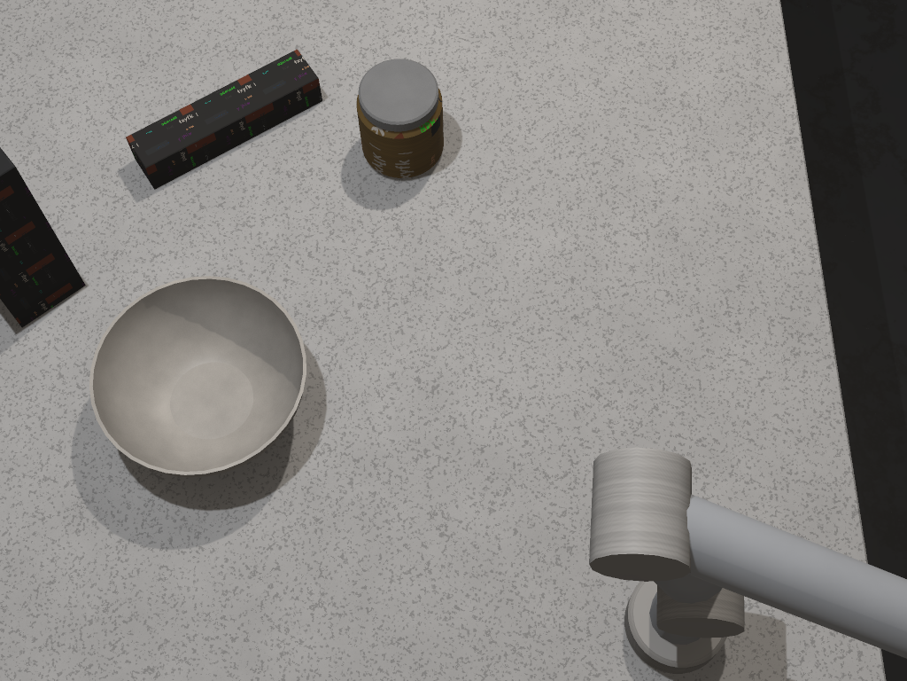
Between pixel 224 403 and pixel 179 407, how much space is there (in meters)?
0.041

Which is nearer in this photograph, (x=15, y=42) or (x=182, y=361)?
(x=182, y=361)

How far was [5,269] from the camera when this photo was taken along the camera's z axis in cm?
111.7

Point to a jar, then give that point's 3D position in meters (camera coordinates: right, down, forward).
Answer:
(400,118), at (-0.049, -0.205, 1.180)

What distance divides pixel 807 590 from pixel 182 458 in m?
0.563

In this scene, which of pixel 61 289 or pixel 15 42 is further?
pixel 15 42

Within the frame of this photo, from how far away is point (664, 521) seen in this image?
78.3cm

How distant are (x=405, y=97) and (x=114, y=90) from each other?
1.079ft

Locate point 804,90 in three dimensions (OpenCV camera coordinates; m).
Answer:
(0.591, -0.421, 2.146)

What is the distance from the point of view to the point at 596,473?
0.819 m

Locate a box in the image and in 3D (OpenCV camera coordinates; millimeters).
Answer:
(225, 119), at (-223, -216, 1248)

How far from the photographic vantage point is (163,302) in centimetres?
115.2

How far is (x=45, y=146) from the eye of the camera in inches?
50.58

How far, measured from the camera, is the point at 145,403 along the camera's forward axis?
1.152m

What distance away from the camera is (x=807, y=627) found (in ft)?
3.512

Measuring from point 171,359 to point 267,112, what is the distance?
271mm

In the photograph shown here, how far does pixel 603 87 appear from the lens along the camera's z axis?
4.287 feet

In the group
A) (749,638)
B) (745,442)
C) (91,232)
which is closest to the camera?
(749,638)

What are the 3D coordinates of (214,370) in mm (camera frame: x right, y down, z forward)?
(-220, 27, 1173)
